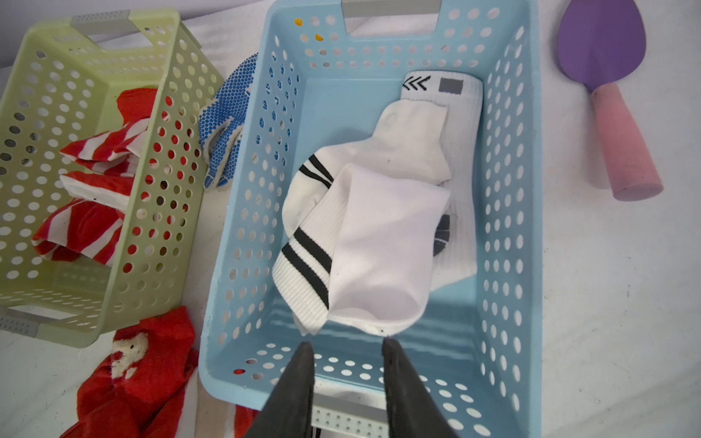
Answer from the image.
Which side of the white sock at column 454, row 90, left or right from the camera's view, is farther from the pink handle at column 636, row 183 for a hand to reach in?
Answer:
Left.
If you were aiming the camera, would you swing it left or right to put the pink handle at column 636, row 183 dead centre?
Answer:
Right.
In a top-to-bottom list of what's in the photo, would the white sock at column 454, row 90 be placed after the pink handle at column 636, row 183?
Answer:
No.
